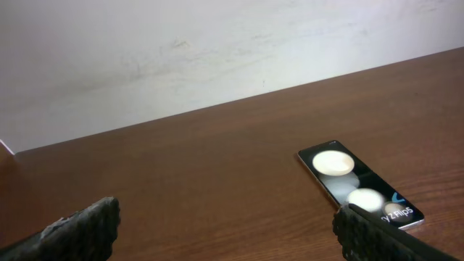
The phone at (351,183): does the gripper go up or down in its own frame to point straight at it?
down
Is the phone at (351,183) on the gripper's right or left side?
right
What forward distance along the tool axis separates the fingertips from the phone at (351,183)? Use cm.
17.3 cm
